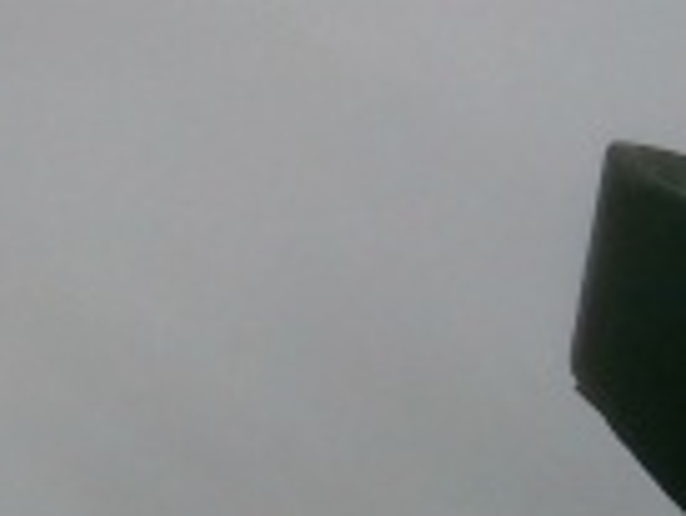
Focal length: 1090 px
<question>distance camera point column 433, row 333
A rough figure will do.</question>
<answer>25 centimeters</answer>
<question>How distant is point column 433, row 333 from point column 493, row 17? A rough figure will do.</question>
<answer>12 centimeters</answer>
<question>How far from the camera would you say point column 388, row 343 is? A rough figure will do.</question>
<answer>25 centimeters</answer>
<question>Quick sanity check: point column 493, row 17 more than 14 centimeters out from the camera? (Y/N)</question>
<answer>Y</answer>
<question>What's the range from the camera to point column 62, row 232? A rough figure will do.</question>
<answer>26 centimeters</answer>
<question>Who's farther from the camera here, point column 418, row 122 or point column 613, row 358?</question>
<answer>point column 418, row 122</answer>
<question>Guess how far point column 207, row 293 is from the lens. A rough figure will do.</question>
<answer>25 centimeters</answer>
